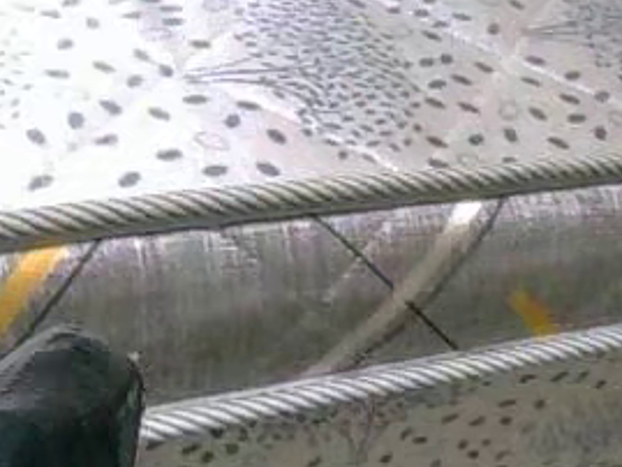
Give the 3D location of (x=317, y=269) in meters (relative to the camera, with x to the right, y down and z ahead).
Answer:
(0.003, 0.013, 0.326)

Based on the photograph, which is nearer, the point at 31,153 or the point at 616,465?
the point at 31,153

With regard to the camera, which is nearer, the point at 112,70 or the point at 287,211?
the point at 287,211

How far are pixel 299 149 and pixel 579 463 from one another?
24.3 centimetres

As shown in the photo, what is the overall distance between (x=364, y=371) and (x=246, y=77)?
0.396 feet

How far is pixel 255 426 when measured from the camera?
1.132 ft

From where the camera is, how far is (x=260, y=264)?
317 millimetres

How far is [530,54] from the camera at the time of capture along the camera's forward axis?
16.75 inches

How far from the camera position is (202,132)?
34.3 cm

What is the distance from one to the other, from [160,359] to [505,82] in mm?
192

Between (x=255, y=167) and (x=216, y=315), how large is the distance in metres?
0.055

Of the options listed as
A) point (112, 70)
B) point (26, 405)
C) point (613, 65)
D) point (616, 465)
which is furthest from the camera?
point (616, 465)

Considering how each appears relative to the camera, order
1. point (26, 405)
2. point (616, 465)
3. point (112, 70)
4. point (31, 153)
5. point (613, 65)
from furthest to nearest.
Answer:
point (616, 465) > point (613, 65) > point (112, 70) > point (31, 153) > point (26, 405)

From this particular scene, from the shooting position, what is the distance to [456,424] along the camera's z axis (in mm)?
394

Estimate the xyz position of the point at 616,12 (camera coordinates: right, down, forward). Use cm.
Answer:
(14.9, -10.7, 46.9)

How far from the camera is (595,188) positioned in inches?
14.55

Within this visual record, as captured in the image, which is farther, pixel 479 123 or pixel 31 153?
pixel 479 123

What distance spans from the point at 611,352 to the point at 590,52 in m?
0.139

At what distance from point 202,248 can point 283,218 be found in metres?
0.031

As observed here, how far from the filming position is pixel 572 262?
1.201ft

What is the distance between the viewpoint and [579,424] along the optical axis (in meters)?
0.436

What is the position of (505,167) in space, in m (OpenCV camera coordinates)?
(0.072, -0.024, 0.352)

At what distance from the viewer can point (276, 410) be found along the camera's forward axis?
33.9 cm
